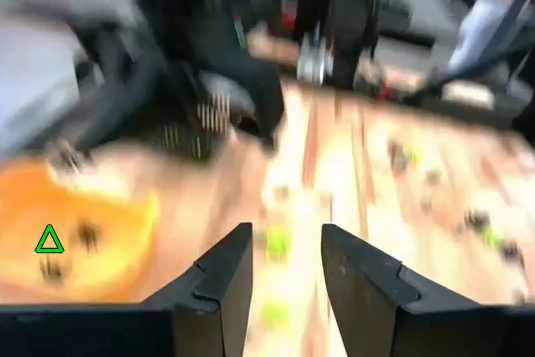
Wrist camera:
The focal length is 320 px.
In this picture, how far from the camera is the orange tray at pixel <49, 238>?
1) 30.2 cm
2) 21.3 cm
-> 1
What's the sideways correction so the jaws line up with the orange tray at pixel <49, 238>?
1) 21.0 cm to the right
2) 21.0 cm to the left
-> 2
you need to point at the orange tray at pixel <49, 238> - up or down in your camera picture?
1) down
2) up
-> 1
